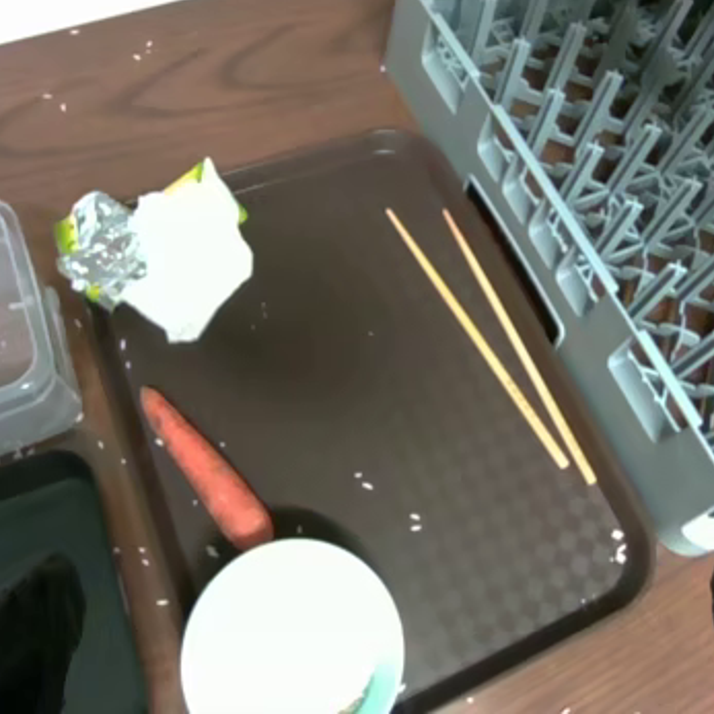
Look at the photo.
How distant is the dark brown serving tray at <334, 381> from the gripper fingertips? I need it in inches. roughly 15.0 inches
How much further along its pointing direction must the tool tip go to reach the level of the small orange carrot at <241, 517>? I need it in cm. 24.7 centimetres or so.
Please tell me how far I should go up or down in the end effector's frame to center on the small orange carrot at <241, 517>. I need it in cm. For the arm to point straight at the small orange carrot at <241, 517>, its up/down shift in gripper coordinates is 20.1 centimetres down.
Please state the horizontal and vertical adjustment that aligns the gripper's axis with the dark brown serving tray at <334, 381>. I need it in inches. You'd move 1.8 inches to the left and 6.3 inches down.
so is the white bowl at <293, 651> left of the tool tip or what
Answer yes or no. yes
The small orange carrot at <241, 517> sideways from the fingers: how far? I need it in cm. Close to 9.6 centimetres to the left.
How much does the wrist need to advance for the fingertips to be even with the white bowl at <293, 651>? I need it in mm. 203 millimetres forward.
